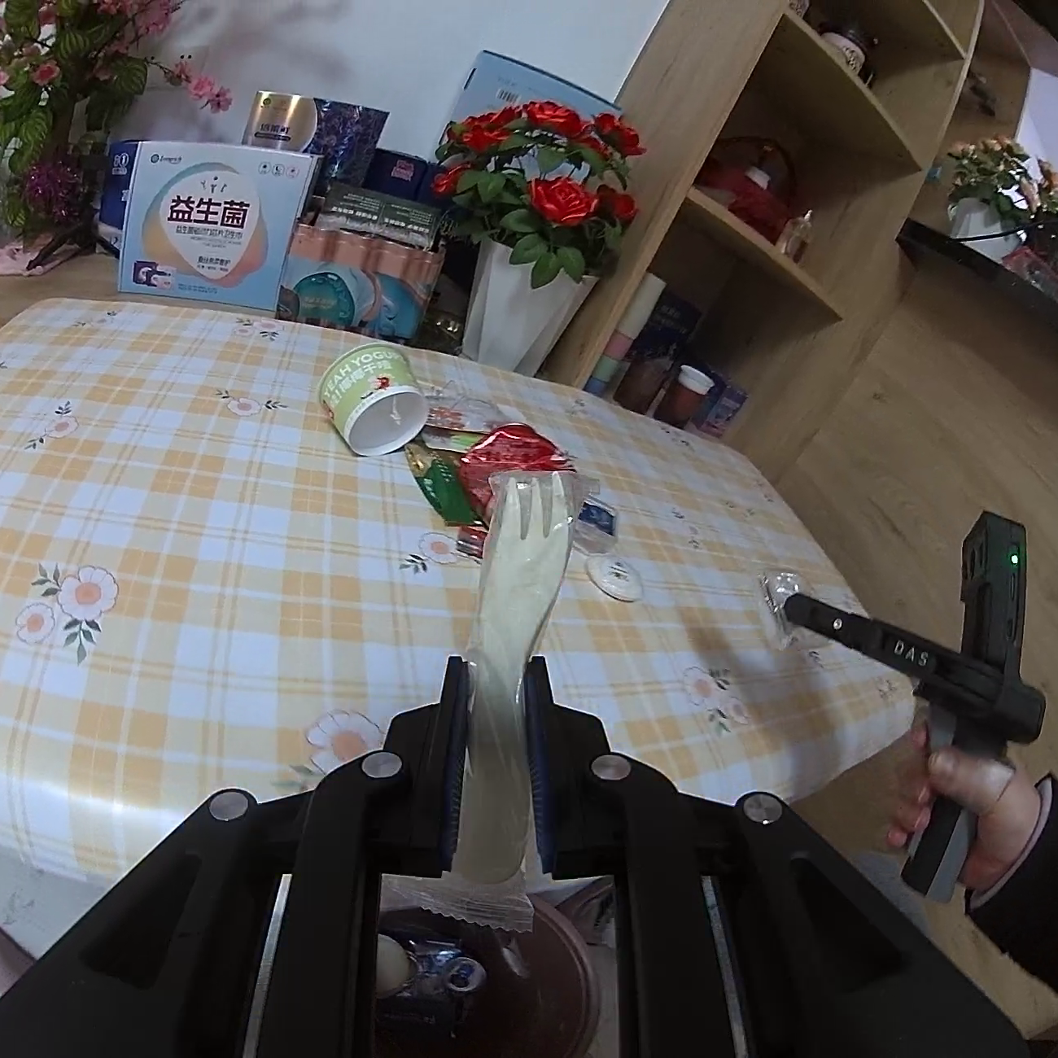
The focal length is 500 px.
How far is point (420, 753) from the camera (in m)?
0.082
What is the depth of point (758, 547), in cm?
59.2
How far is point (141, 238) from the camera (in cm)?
48.1
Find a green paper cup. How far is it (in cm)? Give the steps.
Position in the image: (372, 398)
Edges: (332, 421), (414, 379)
Span in the image = sqrt((414 - 332)^2 + (421 - 379)^2) = 92 px
Real span: about 7.1 cm
Depth = focal length * real span / span in the image = 500 * 7.1 / 92 = 38.6 cm
